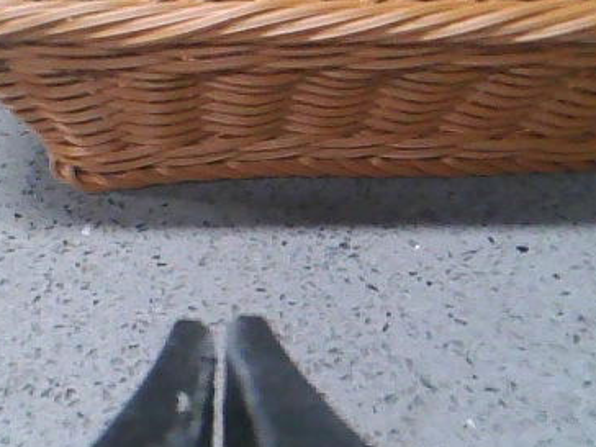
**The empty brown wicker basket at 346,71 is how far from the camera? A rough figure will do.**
~7 in

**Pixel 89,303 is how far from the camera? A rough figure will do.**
~8 in

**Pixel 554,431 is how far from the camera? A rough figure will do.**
~7 in

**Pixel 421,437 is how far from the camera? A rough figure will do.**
~7 in

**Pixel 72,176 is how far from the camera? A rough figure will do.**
~9 in

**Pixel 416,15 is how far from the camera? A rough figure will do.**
~7 in

